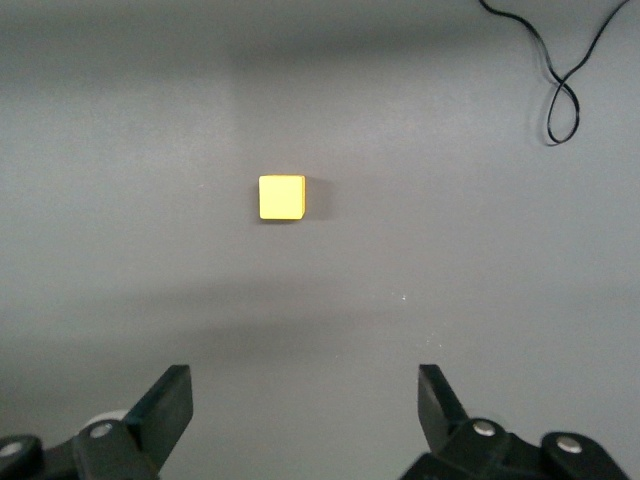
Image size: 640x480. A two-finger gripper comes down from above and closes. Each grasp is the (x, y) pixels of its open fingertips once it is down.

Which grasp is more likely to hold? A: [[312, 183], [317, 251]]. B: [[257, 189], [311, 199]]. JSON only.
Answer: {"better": "B", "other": "slips"}

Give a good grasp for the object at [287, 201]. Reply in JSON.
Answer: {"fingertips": [[256, 196], [311, 196]]}

